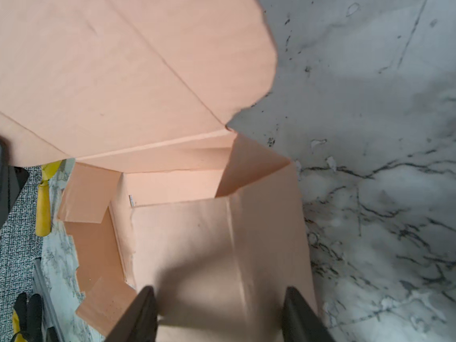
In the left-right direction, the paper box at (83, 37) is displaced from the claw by 3.8 cm to the left.
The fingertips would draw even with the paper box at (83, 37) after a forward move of 1.5 cm.
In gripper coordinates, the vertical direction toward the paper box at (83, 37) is up.
